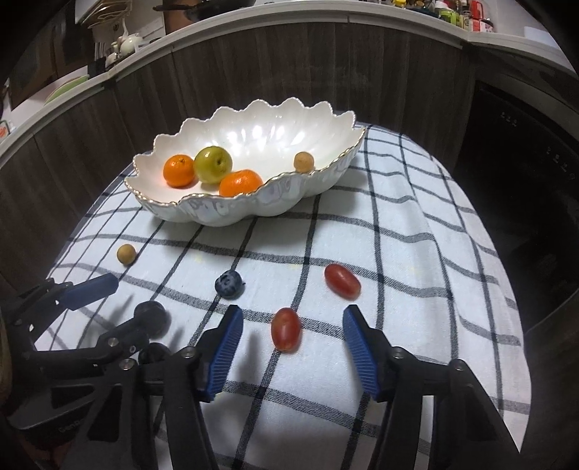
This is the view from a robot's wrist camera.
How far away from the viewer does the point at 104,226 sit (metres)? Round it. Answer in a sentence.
The estimated depth of the point at 104,226 from the camera is 0.24 m.
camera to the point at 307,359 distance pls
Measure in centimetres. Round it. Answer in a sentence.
The distance from the camera to the point at 307,359 is 13 cm.
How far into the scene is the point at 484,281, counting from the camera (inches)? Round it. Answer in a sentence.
The point at 484,281 is at a depth of 5 in.
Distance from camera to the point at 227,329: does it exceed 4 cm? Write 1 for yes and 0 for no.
1
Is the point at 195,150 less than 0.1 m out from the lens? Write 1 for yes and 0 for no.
0
